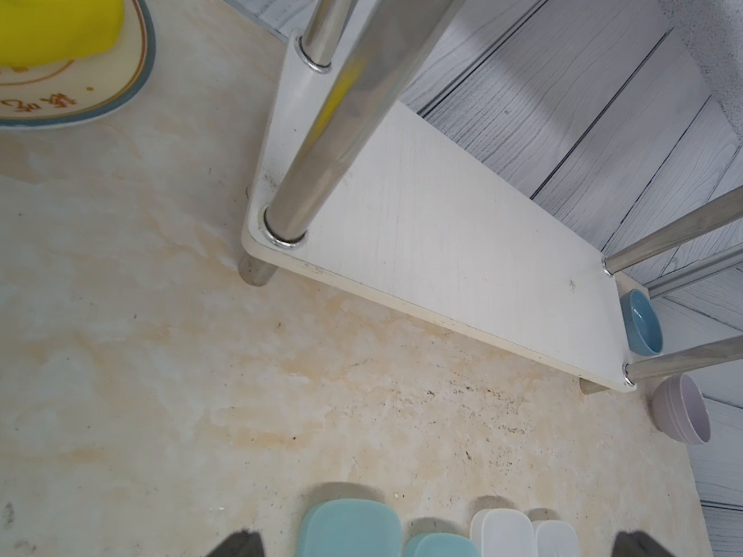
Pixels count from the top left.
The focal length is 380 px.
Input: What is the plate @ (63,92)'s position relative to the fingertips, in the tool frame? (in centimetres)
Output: 22.3 cm to the left, 10.5 cm up, 20.7 cm forward
